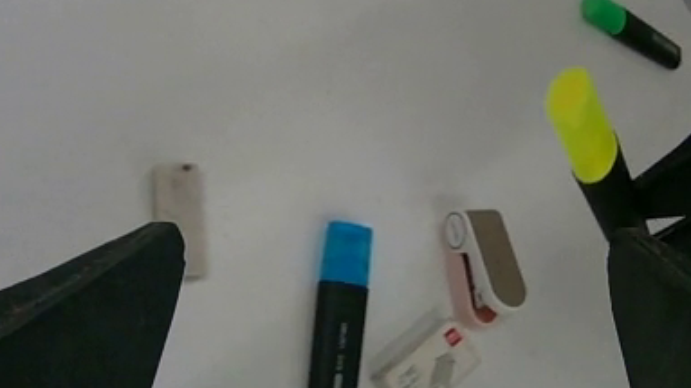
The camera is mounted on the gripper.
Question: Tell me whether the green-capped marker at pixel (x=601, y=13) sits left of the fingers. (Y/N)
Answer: N

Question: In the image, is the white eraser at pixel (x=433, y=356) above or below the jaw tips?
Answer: The white eraser at pixel (x=433, y=356) appears below the jaw tips in the image.

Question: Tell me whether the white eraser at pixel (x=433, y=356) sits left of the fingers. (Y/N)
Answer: N

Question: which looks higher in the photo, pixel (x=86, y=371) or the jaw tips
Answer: The jaw tips are higher in the photo.

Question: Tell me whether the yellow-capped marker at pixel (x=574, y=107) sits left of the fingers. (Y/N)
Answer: N

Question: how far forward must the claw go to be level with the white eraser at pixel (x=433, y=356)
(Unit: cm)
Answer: I'd say 7.1cm.

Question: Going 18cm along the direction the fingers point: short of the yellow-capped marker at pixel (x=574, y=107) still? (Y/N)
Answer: N

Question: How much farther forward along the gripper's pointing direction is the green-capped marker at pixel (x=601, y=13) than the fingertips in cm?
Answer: Something like 35.3cm.

